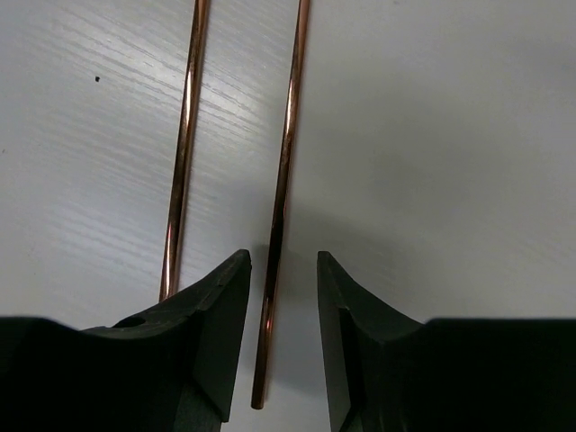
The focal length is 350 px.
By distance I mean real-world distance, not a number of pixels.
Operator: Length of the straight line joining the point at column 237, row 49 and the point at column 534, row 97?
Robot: I get 0.122 metres.
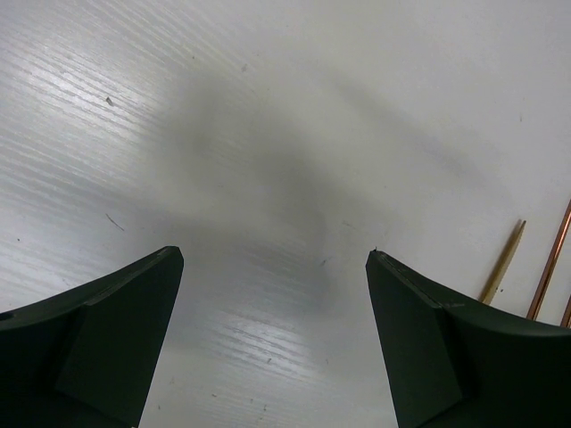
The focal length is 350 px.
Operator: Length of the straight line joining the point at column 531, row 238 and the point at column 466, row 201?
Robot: I get 0.071 metres.
